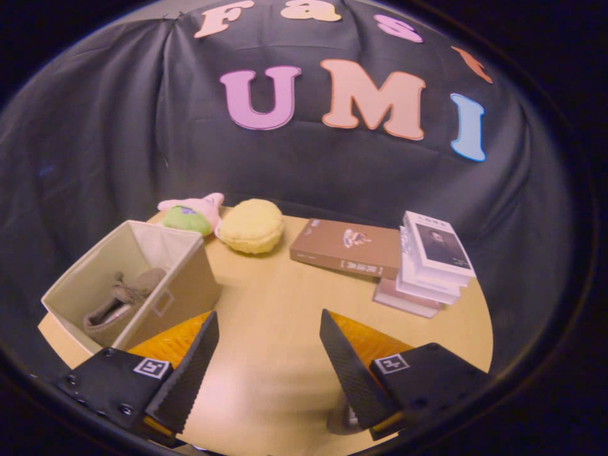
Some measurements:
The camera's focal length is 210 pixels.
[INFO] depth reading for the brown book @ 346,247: 48.4 cm.
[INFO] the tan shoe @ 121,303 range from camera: 25.0 cm.
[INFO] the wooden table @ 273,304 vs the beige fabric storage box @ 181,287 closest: The beige fabric storage box.
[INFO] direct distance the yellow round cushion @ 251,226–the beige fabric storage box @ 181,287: 24.8 cm.
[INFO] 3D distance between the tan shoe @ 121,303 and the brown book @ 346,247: 50.7 cm.
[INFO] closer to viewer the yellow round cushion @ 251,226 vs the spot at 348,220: The yellow round cushion @ 251,226.
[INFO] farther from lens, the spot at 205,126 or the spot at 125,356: The spot at 205,126.
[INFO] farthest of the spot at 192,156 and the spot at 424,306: The spot at 192,156.
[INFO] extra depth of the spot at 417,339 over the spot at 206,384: 10.3 cm.
